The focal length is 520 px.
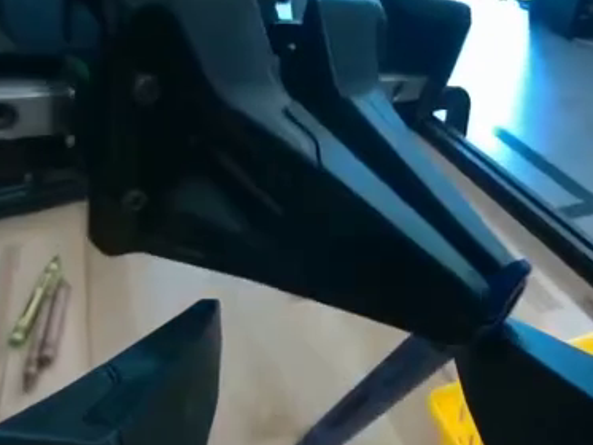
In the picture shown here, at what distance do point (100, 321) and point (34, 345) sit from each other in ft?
0.152

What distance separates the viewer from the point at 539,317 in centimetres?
35.0

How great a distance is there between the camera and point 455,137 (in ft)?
1.730

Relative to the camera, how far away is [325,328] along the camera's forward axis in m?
0.355

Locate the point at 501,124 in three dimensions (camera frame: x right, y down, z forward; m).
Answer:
(0.902, -0.429, 2.283)

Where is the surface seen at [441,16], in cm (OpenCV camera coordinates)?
(4.4, -6.2, 15.8)

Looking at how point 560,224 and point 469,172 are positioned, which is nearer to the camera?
point 560,224

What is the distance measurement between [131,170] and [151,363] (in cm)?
3.9

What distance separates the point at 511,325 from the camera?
9.1cm

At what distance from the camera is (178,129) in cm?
9.6

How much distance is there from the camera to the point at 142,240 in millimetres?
107

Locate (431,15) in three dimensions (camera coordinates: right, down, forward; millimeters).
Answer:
(41, -63, 158)

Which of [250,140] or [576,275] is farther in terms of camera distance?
[576,275]

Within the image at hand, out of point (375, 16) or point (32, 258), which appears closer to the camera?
point (375, 16)

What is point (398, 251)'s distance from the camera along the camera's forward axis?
85mm

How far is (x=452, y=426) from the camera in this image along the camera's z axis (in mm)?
237

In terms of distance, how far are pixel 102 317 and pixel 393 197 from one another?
13.12 inches

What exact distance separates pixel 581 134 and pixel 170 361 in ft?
8.083

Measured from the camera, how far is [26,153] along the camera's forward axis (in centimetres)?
9.9

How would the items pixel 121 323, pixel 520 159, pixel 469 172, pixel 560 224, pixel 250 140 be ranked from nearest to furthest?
1. pixel 250 140
2. pixel 121 323
3. pixel 560 224
4. pixel 469 172
5. pixel 520 159

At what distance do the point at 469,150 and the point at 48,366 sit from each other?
16.04 inches

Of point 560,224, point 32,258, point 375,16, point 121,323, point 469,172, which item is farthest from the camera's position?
point 469,172

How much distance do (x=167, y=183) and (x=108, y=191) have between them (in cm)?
1.1
